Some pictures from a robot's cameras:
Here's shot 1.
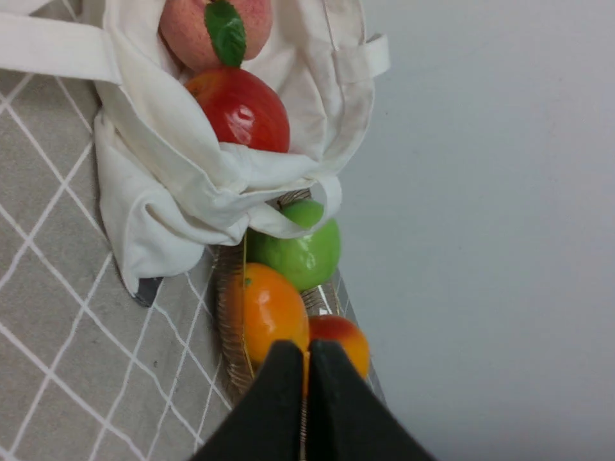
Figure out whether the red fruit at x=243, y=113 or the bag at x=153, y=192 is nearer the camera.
The bag.
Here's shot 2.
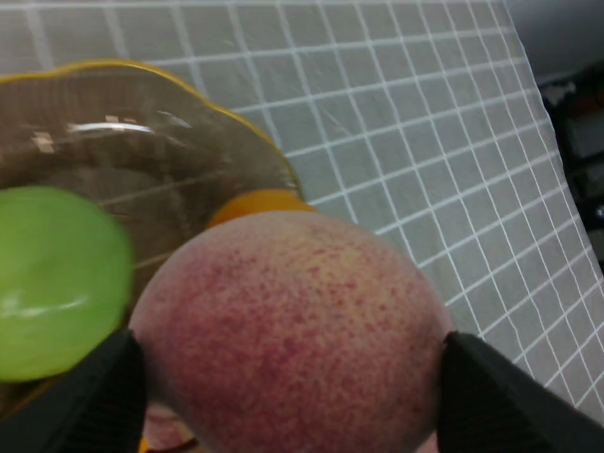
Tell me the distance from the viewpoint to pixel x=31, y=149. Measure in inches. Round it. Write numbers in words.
Eleven inches.
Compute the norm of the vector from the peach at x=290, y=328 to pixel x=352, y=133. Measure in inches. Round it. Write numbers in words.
Sixteen inches.
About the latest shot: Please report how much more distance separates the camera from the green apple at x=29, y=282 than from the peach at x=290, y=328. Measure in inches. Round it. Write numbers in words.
Four inches.
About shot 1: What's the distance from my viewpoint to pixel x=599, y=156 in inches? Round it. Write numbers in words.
Twenty-four inches.
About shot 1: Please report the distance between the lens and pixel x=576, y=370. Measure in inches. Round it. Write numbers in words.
Thirty-two inches.
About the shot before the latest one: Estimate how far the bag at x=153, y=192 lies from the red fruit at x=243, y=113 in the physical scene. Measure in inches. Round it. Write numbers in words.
Three inches.
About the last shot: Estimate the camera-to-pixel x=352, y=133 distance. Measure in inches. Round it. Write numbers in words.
Nineteen inches.
